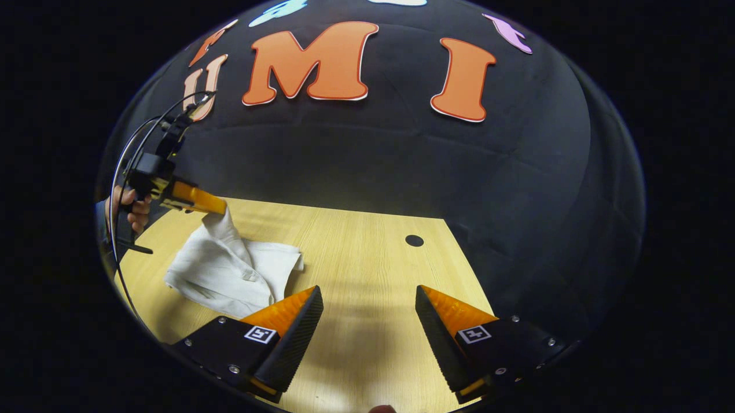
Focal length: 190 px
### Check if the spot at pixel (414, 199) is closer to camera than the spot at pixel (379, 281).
nope

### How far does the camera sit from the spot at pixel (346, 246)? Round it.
~32 centimeters

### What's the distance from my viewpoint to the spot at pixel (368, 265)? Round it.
~28 centimeters

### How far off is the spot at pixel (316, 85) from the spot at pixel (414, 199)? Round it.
~34 centimeters

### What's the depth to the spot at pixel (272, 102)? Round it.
~27 centimeters

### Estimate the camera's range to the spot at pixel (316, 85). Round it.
~25 centimeters

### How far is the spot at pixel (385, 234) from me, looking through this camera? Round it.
~37 centimeters

